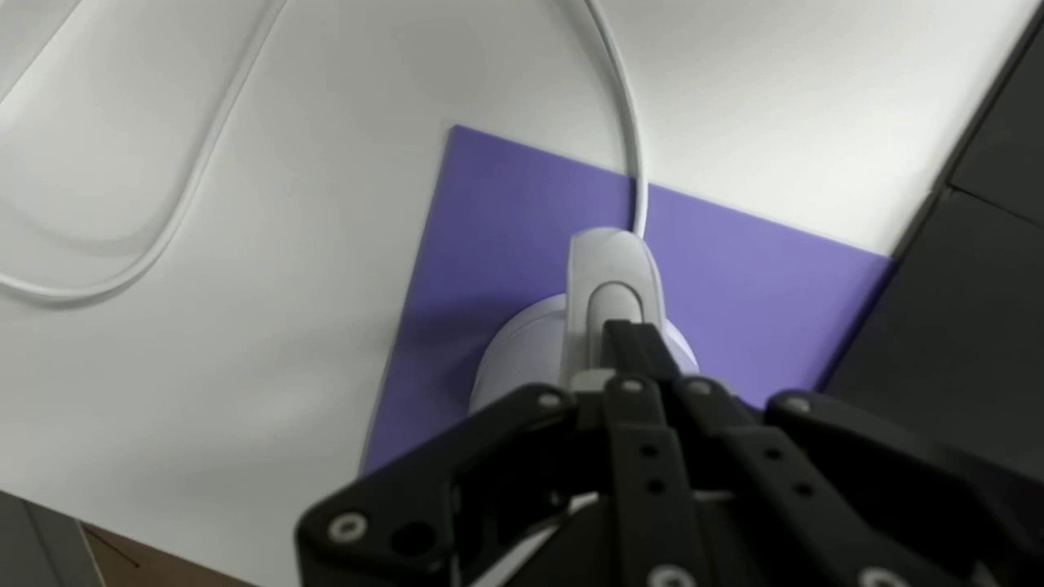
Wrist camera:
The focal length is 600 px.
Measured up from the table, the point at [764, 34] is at 0 mm.
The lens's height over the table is 341 mm.
